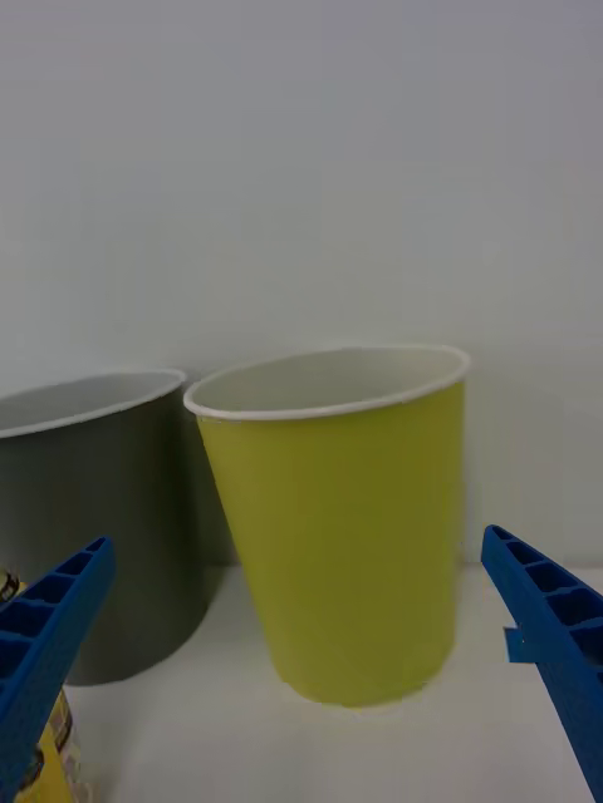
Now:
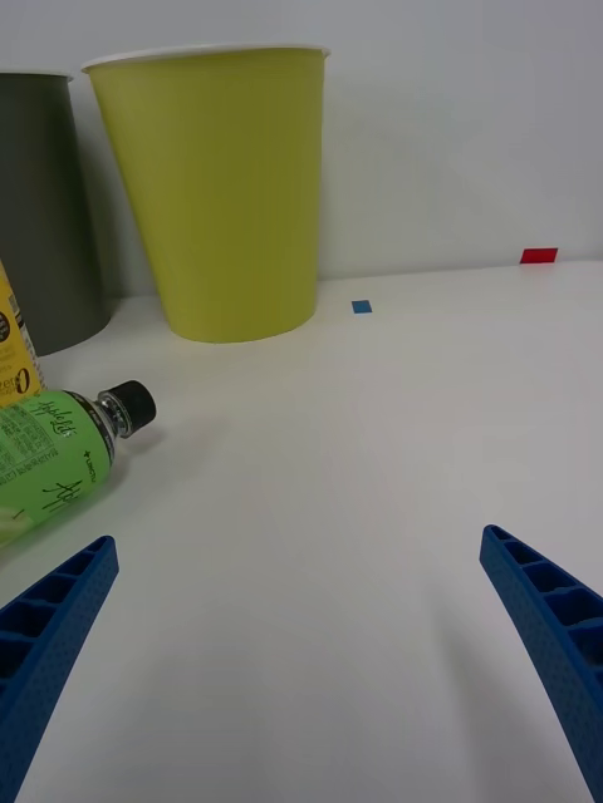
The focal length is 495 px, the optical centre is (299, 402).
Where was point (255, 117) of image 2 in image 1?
[371, 471]
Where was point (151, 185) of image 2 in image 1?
[246, 526]
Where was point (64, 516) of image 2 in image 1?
out of view
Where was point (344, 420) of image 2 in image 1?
out of view
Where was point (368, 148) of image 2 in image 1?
[519, 426]
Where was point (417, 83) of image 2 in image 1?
[582, 358]
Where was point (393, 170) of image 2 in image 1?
[553, 449]
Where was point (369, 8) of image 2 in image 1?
[516, 288]
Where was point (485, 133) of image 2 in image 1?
out of view
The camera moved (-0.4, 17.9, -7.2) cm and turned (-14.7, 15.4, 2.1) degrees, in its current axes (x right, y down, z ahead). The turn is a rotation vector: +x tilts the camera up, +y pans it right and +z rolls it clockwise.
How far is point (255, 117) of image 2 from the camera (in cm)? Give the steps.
Match in image 1: (371, 471)
Lens distortion: small
With the camera's turn undone = (371, 471) rotated by (14.7, -15.4, -2.1) degrees = (237, 342)
Shift in y = 342 − 117 = 225 px
Pixels from centre = 342 − 402 = -60 px
Depth = (focal length × move down − pixels from centre × move ahead) / shift = (495 × 17.9 − (-60) × (-7.2)) / 225 = (8860.5 − 432) / 225 = 8428.5 / 225 = 37.5 cm
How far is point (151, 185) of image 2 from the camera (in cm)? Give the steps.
Match in image 1: (246, 526)
Lens distortion: small
With the camera's turn undone = (246, 526) rotated by (14.7, -15.4, -2.1) degrees = (110, 404)
Shift in y = 404 − 185 = 219 px
Pixels from centre = 404 − 402 = 2 px
Depth = (focal length × move down − pixels from centre × move ahead) / shift = (495 × 17.9 − 2 × (-7.2)) / 219 = (8860.5 − (-14.4)) / 219 = 8874.9 / 219 = 40.5 cm
